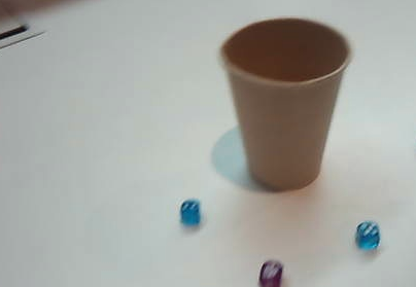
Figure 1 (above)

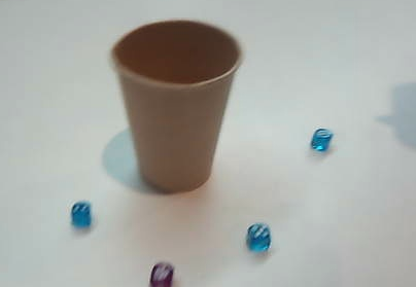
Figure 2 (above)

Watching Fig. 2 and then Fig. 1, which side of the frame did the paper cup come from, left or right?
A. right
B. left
B
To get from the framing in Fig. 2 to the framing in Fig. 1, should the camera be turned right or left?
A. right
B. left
B
